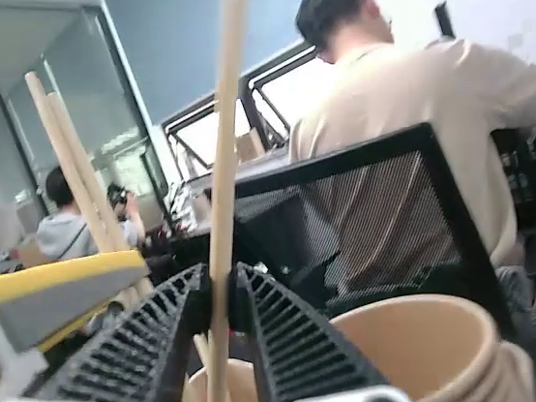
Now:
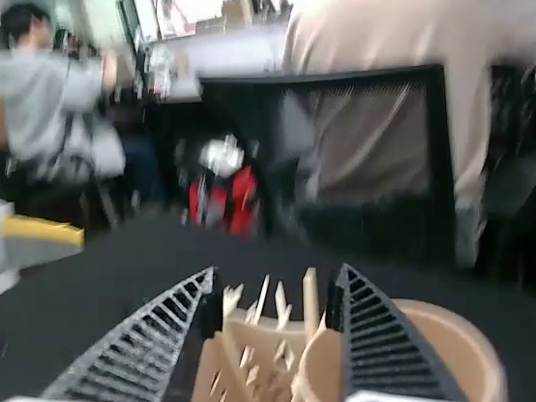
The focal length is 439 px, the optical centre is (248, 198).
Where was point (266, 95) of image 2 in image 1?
[285, 206]
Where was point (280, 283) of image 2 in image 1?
hidden
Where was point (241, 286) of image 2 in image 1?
hidden
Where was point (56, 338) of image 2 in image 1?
out of view
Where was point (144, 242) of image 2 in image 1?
hidden
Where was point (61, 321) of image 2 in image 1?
out of view
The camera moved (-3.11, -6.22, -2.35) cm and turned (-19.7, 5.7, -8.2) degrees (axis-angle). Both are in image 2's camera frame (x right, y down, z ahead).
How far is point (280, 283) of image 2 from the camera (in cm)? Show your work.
Same point in image 1: hidden, so can't triangulate
Estimated depth ≈ 50.7 cm
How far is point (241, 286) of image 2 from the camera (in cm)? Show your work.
Same point in image 1: hidden, so can't triangulate
Estimated depth ≈ 51.7 cm
